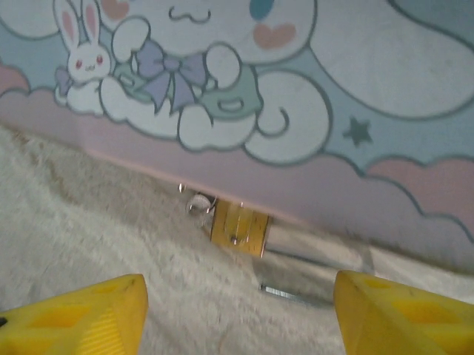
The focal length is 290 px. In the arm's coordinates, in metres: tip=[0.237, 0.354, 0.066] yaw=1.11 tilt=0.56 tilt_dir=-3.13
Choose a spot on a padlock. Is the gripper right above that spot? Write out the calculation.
Padlock: pixel (238, 229)
Spot straight below the gripper: (268, 255)
Gap right in the image ~ -0.011 m
Gap up in the image ~ 0.013 m
Image right, in the arm's axes = (cos(yaw), sin(yaw)) = (cos(1.11), sin(1.11)) = (0.445, 0.896)
Image up, in the arm's axes = (-sin(yaw), cos(yaw)) = (-0.896, 0.445)
Move = gap right * image right + gap up * image up = -0.011 * (0.445, 0.896) + 0.013 * (-0.896, 0.445) = (-0.017, -0.004) m
Target = tip + move = (0.237, 0.354) + (-0.017, -0.004) = (0.220, 0.350) m
Distance to move = sqrt((-0.017)**2 + (-0.004)**2) = 0.017 m
Lined up (within 0.02 m)? 0.017 < 0.02, so yes
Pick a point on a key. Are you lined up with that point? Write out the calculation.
Key: pixel (286, 294)
Spot straight below the gripper: (268, 255)
Gap right in the image ~ 0.008 m
Gap up in the image ~ -0.018 m
Image right, in the arm's axes = (cos(yaw), sin(yaw)) = (cos(1.11), sin(1.11)) = (0.445, 0.896)
Image up, in the arm's axes = (-sin(yaw), cos(yaw)) = (-0.896, 0.445)
Move = gap right * image right + gap up * image up = 0.008 * (0.445, 0.896) + (-0.018) * (-0.896, 0.445) = (0.020, -0.001) m
Target = tip + move = (0.237, 0.354) + (0.020, -0.001) = (0.257, 0.353) m
Distance to move = sqrt(0.020**2 + (-0.001)**2) = 0.02002 m
Lined up (within 0.02 m)? 0.02002 >= 0.02, so no
